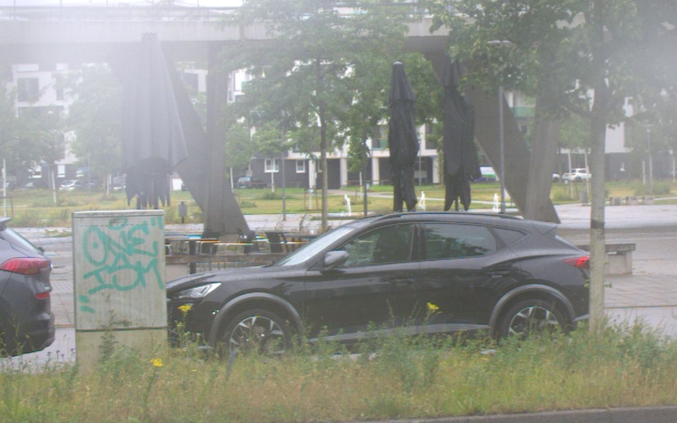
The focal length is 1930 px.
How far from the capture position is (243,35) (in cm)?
5322

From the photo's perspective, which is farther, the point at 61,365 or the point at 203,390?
the point at 61,365

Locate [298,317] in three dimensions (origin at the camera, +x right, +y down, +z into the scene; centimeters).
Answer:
(-37, 98, 1781)

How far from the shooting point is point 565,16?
16.3 m

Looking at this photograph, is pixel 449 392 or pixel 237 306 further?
pixel 237 306

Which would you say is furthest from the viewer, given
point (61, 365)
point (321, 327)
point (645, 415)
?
point (321, 327)

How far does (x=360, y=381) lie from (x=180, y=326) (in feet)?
10.5

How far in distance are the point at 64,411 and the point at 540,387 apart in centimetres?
335

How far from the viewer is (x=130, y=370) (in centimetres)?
1573

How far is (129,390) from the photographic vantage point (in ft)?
44.2

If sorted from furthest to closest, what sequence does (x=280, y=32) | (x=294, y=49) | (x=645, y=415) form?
(x=280, y=32), (x=294, y=49), (x=645, y=415)

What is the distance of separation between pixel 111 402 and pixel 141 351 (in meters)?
3.18

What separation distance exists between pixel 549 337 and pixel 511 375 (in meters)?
2.25

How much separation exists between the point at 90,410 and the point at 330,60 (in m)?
34.1

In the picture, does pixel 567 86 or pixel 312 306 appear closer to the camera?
pixel 567 86

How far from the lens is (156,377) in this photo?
1390 cm

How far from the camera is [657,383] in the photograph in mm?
13394

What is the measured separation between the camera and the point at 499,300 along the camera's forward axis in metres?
18.3

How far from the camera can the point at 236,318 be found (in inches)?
694

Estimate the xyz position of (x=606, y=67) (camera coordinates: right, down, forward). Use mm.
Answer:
(2185, -1169, 15714)

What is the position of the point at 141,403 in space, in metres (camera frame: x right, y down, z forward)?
(-1.32, 1.28, 12.93)

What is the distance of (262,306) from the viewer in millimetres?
17701

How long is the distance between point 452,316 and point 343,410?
3885 mm
